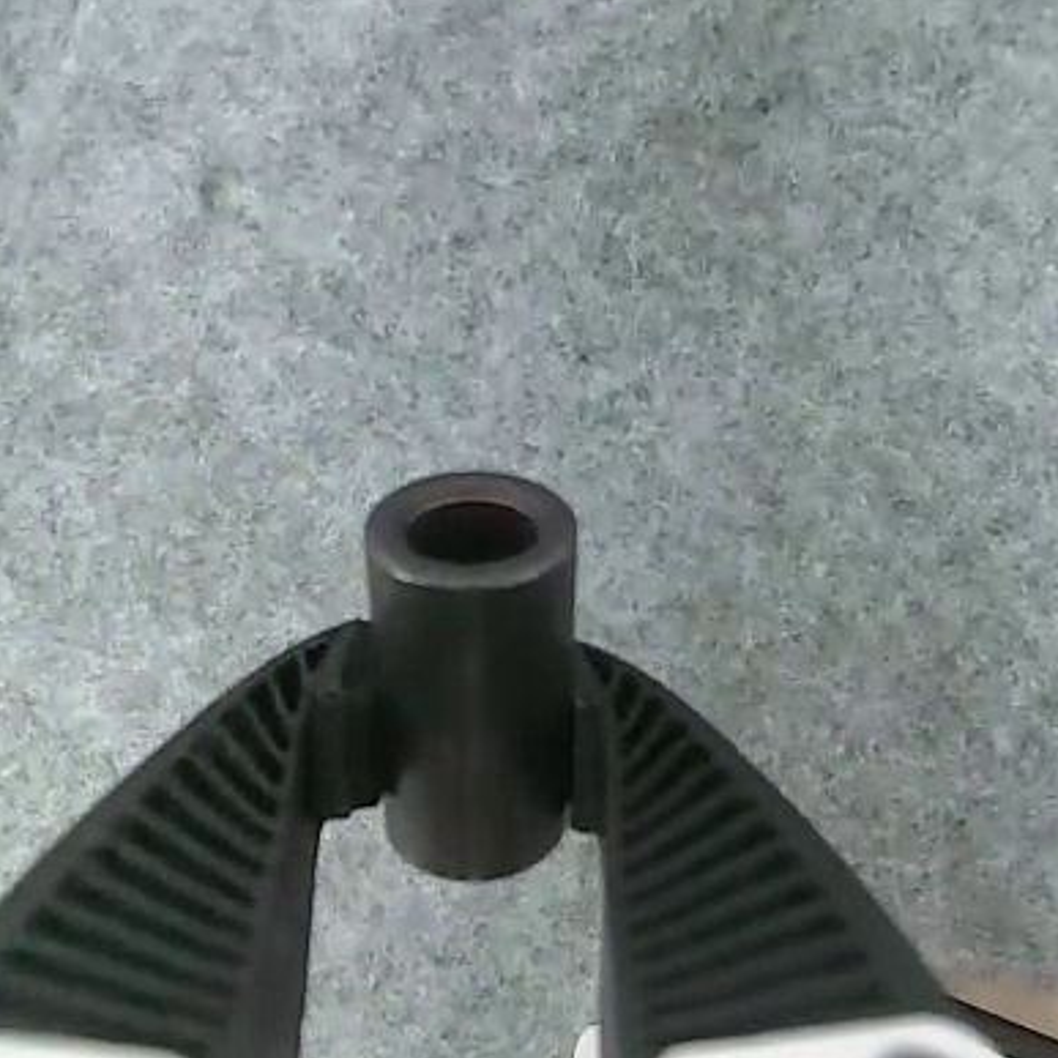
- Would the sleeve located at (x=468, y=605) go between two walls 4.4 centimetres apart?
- yes
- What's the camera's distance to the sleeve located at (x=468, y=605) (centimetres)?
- About 11 centimetres from the camera.
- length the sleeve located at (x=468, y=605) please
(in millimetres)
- Looks like 43 millimetres.
